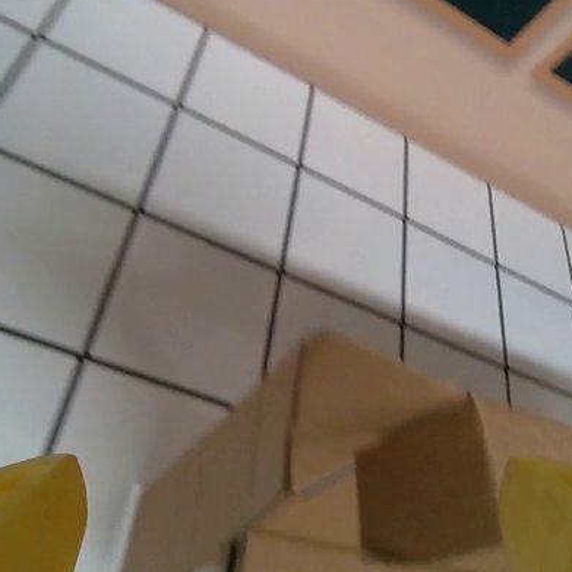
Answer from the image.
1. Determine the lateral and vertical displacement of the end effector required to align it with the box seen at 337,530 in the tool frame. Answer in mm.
Right 27 mm; down 194 mm
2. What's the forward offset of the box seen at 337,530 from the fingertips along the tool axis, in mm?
152 mm
